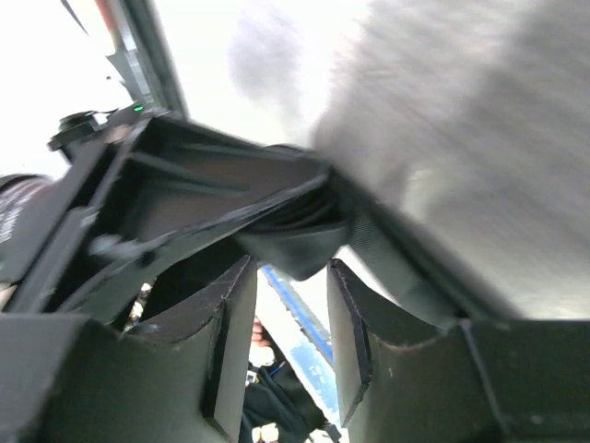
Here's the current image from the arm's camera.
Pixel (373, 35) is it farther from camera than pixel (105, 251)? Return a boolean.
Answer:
False
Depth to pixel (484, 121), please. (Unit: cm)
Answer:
Looks like 8.7cm.
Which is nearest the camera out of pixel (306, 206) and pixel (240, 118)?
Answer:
Pixel (306, 206) is nearer the lens.
